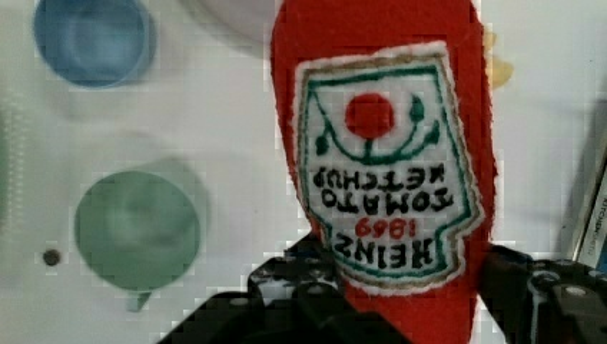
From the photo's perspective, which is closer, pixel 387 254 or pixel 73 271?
pixel 387 254

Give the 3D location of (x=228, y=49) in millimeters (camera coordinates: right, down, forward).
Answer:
(-91, -130, 491)

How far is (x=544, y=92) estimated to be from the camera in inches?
19.03

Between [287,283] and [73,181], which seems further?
[73,181]

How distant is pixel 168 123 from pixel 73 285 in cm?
20.8

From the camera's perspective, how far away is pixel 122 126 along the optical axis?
499 millimetres

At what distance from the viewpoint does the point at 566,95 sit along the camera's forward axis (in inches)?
19.00

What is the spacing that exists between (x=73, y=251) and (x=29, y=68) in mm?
219

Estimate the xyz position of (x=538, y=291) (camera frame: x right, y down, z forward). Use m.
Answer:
(0.060, 0.033, 0.117)

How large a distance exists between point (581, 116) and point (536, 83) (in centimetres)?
6.0

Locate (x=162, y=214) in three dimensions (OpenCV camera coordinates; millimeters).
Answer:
(-164, 52, 491)

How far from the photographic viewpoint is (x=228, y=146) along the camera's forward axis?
0.49m

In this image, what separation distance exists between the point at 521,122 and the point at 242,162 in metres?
0.31

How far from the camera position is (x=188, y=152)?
49.2 centimetres

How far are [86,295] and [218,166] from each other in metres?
0.20

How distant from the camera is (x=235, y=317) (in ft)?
0.32

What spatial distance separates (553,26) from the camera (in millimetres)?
491

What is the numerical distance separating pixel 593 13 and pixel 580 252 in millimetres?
264

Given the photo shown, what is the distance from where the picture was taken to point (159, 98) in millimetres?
498

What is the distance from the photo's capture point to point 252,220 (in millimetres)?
483
